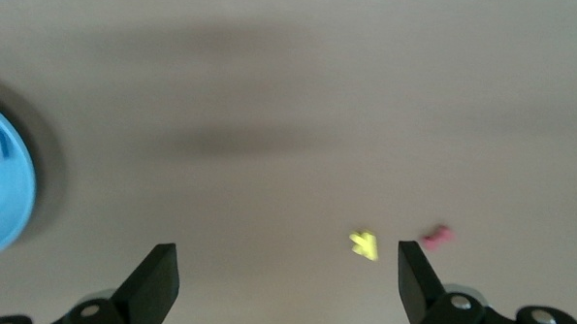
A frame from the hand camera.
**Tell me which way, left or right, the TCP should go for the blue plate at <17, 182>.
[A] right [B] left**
B

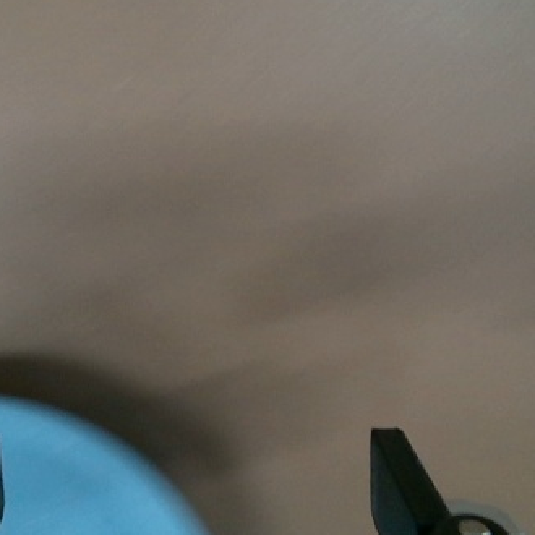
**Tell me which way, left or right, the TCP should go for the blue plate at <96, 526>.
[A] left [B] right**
A

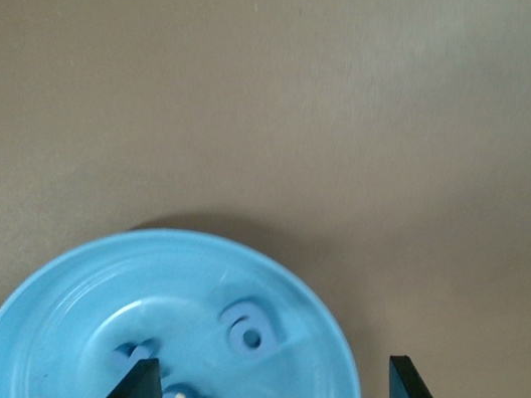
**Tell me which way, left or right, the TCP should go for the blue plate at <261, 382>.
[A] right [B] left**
B

